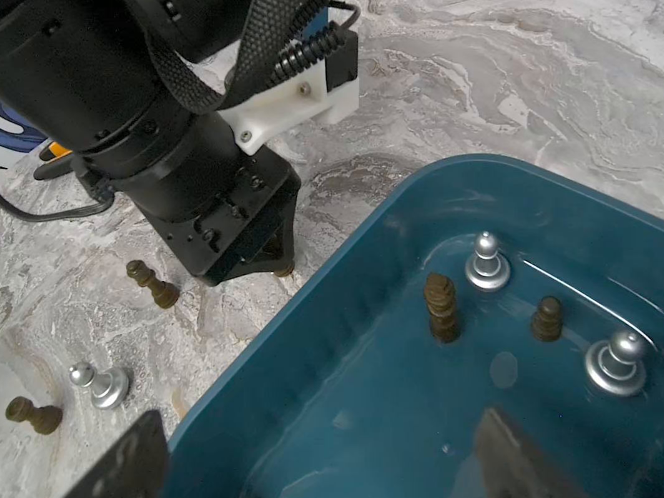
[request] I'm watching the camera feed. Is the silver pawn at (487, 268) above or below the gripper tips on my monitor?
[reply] above
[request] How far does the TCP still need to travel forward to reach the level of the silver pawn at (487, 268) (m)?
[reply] around 0.141 meters
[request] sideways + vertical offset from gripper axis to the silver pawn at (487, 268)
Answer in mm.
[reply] 94 millimeters to the right and 59 millimeters down
